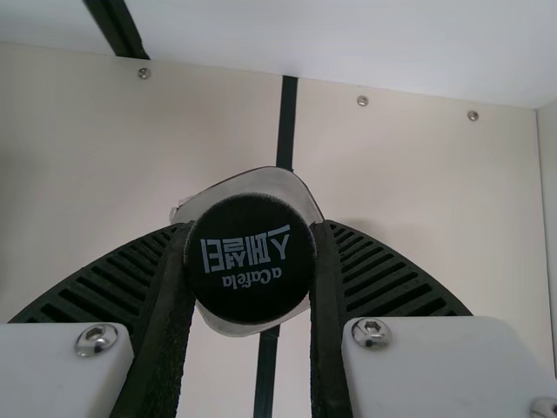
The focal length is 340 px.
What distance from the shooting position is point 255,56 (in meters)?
0.375

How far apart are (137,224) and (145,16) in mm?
205

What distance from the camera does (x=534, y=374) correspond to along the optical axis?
56 millimetres

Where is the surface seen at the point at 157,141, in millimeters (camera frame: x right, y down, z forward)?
(-134, -73, 375)

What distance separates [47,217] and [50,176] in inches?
1.73

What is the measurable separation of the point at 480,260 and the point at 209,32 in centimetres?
38.3

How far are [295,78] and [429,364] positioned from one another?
39.2 centimetres

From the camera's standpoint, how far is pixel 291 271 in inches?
3.70

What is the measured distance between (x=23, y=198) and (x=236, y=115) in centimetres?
24.0

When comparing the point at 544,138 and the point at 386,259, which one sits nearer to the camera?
the point at 386,259

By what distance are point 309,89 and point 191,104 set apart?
138mm

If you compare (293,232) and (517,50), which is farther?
(517,50)

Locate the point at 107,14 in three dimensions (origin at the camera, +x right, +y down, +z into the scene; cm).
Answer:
(-16.7, -18.8, 32.8)

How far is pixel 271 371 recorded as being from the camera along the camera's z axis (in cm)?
33.7

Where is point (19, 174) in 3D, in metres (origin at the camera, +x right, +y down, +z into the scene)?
(-0.272, -0.035, 0.354)

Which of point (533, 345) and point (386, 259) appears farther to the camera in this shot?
point (533, 345)

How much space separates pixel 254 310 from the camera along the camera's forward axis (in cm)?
9.4

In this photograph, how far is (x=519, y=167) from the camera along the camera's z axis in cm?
41.3

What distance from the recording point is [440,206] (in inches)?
15.41

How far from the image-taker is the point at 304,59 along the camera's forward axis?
37.4 cm

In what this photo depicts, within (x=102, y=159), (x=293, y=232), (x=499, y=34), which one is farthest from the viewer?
(x=102, y=159)

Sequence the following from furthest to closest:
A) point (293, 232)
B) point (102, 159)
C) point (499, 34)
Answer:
point (102, 159) → point (499, 34) → point (293, 232)

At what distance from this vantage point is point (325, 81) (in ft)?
1.343
